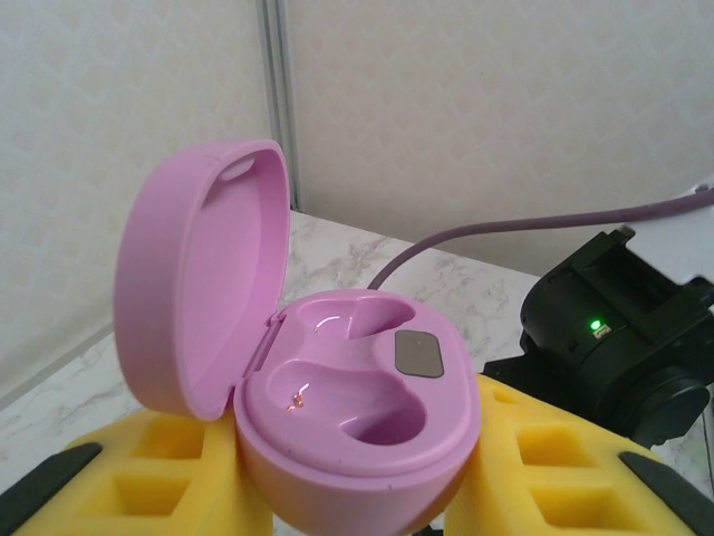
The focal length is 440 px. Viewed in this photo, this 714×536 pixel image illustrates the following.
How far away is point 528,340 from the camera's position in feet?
0.853

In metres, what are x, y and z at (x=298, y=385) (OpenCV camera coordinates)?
(-0.010, 0.021, 0.077)

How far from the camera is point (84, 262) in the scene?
0.573 metres

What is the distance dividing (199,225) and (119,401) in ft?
1.696

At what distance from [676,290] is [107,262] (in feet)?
2.108

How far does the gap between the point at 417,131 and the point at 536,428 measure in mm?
719

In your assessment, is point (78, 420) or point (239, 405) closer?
point (239, 405)

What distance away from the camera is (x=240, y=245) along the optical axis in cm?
9.7

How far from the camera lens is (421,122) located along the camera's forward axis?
726 mm

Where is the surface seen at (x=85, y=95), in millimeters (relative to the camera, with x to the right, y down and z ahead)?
(-321, -204, 513)

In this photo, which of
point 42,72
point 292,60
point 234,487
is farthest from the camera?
point 292,60

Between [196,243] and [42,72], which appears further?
[42,72]

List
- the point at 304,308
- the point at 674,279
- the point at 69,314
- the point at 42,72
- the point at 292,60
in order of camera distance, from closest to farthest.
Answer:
the point at 304,308 < the point at 674,279 < the point at 42,72 < the point at 69,314 < the point at 292,60

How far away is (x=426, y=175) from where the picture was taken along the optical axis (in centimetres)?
77.0

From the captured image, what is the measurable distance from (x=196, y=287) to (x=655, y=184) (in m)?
0.706

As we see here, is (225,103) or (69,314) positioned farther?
(225,103)

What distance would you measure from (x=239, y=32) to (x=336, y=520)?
0.786 m

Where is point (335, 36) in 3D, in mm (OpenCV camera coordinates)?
(-33, -384, 720)

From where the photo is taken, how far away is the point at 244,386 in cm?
7.4

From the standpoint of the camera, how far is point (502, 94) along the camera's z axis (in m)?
0.642

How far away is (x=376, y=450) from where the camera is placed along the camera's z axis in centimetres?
6.0

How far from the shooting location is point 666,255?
19.8cm

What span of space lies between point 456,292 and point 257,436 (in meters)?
0.620
